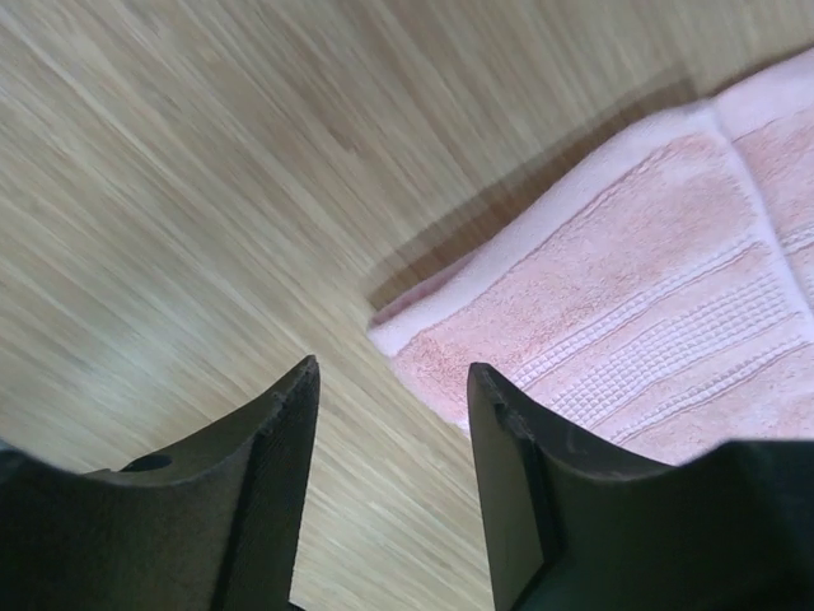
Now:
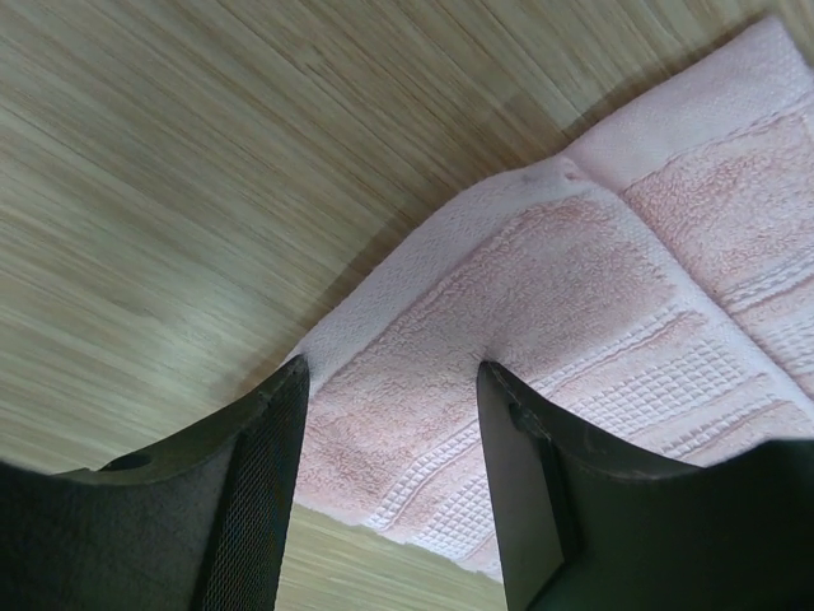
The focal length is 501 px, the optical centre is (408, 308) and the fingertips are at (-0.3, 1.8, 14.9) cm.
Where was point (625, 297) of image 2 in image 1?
[722, 218]
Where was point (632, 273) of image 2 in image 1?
[730, 199]
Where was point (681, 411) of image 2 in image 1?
[734, 341]
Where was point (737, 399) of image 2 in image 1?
[777, 333]
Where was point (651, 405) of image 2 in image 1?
[714, 332]
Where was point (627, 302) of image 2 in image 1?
[723, 222]
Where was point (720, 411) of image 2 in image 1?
[761, 347]
